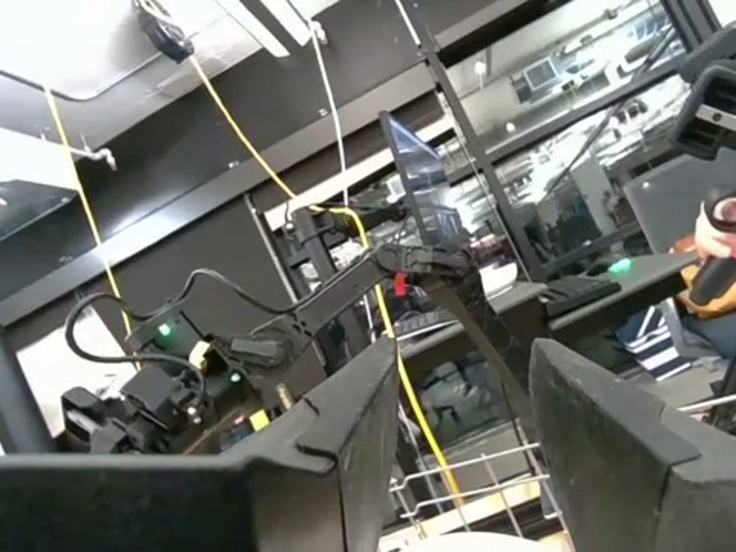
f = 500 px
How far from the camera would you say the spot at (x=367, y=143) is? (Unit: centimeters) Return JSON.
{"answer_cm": 318.5}

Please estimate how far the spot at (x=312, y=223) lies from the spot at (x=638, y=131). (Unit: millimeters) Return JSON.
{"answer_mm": 2903}

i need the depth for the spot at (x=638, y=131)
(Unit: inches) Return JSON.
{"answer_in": 123.8}

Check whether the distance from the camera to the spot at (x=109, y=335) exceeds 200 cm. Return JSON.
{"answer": true}

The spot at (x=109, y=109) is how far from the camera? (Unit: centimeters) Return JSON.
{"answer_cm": 333.5}

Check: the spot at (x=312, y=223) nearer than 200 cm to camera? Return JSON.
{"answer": true}

